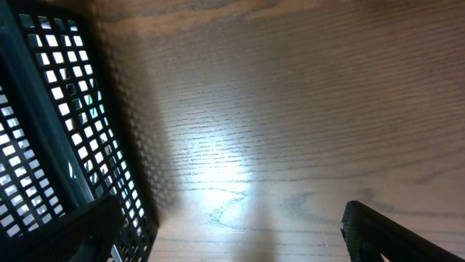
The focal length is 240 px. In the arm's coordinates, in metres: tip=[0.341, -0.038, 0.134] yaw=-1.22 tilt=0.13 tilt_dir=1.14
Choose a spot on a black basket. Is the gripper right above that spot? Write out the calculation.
Black basket: pixel (46, 50)
Spot straight below the gripper: (244, 115)
Gap right in the picture ≈ -0.141 m
Gap up in the picture ≈ 0.062 m
Picture right, in the arm's axes = (cos(yaw), sin(yaw)) = (cos(-1.22), sin(-1.22)) = (0.344, -0.939)
Picture up, in the arm's axes = (-sin(yaw), cos(yaw)) = (0.939, 0.344)
Move = gap right × picture right + gap up × picture up = -0.141 × (0.344, -0.939) + 0.062 × (0.939, 0.344) = (0.010, 0.154) m
New position = tip + move = (0.341, -0.038) + (0.010, 0.154) = (0.351, 0.116) m
Length of the move = √(0.010² + 0.154²) = 0.154 m
Lined up (within 0.02 m)? 0.154 ≥ 0.02, so no
